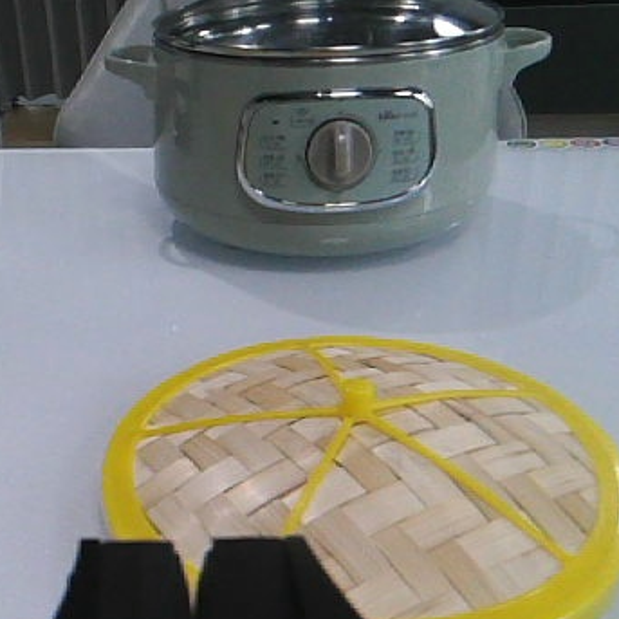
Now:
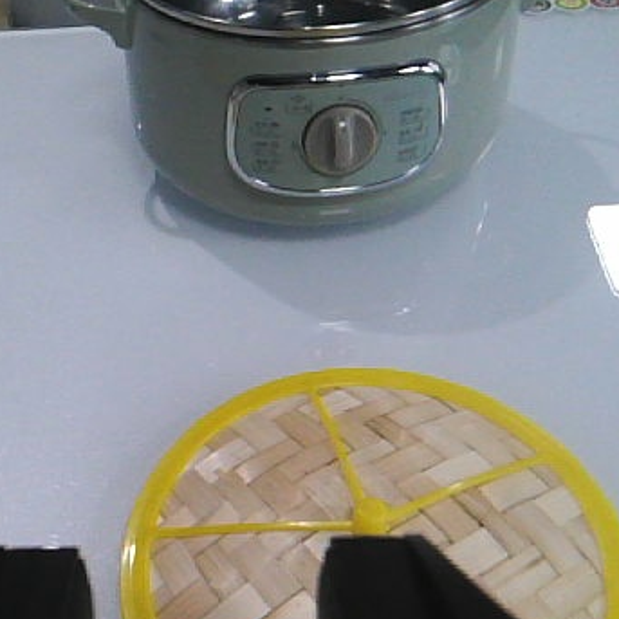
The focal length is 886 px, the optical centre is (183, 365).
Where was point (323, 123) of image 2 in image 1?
[325, 135]
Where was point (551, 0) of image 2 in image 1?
[536, 142]
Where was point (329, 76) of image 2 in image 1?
[331, 93]
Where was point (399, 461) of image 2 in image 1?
[388, 379]
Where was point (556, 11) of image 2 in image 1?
[541, 149]
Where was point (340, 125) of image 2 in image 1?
[339, 138]
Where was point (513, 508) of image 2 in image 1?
[501, 415]
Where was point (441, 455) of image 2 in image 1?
[428, 379]
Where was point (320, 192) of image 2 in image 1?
[321, 206]
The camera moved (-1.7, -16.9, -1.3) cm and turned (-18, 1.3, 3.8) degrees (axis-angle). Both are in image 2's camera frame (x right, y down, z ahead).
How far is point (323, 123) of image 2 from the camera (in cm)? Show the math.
In image 1: (325, 135)
Lens distortion: small
Corrected for the turn = (325, 135) rotated by (18, -1.3, -3.8) degrees = (296, -209)
Parallax in y = -209 − 123 = -332 px
Pixels from centre = -209 − 365 = -574 px
Depth = (focal length × move down − pixels from centre × move ahead) ÷ parallax = (886 × (-16.9) − (-574) × (-1.3)) ÷ (-332) = (-14973.4 − 746.2) ÷ (-332) = -15719.6 ÷ (-332) = 47.3 cm
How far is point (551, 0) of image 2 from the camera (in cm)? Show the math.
In image 1: (536, 142)
Lens distortion: small
Corrected for the turn = (536, 142) rotated by (18, -1.3, -3.8) degrees = (536, -215)
Parallax in y = -215 − 0 = -215 px
Pixels from centre = -215 − 365 = -580 px
Depth = (focal length × move down − pixels from centre × move ahead) ÷ parallax = (886 × (-16.9) − (-580) × (-1.3)) ÷ (-215) = (-14973.4 − 754) ÷ (-215) = -15727.4 ÷ (-215) = 73.2 cm
